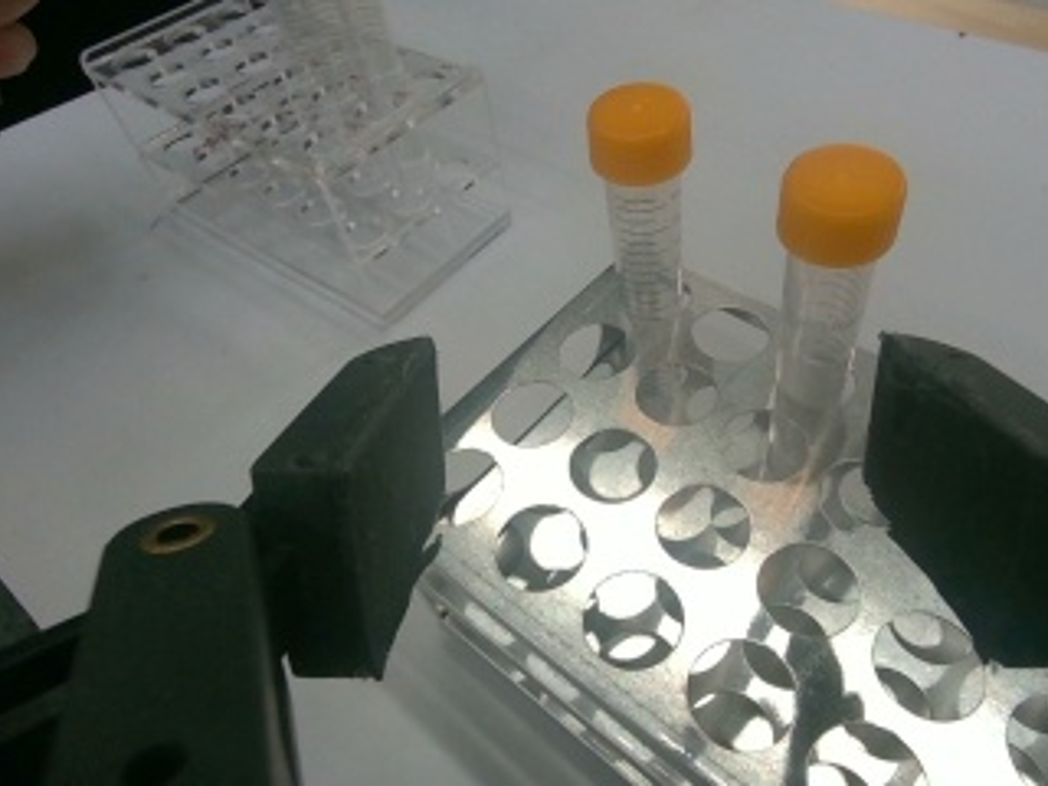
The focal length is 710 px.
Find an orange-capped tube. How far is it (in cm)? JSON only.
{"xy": [636, 116], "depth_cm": 13.9}
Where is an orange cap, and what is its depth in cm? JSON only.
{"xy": [843, 181], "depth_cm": 11.9}
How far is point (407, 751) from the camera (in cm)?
18.7
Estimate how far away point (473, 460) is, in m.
0.156
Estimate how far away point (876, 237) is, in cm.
11.9
